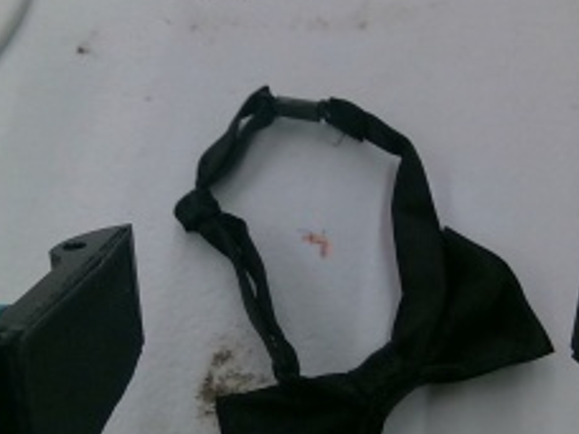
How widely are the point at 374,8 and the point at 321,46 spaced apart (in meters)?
0.027

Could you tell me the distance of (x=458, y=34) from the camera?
0.209m

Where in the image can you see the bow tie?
(361, 356)

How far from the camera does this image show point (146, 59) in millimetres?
232

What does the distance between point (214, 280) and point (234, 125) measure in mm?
56

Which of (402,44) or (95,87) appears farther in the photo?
(95,87)

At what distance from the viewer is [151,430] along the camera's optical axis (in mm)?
176

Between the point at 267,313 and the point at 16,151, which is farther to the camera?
the point at 16,151

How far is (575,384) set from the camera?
15.8 cm

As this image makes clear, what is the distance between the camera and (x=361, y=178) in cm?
19.4

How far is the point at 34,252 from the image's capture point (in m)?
0.208

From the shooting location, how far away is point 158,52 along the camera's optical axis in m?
0.232

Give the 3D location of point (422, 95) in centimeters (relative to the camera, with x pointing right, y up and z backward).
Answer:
(4.9, 4.5, -20.2)

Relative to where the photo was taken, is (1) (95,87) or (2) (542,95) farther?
(1) (95,87)

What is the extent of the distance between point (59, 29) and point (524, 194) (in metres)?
0.206

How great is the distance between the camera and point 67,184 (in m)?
0.217

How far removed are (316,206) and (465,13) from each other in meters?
0.097

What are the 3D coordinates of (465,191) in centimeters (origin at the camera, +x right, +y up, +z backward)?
(6.0, 0.9, -18.5)
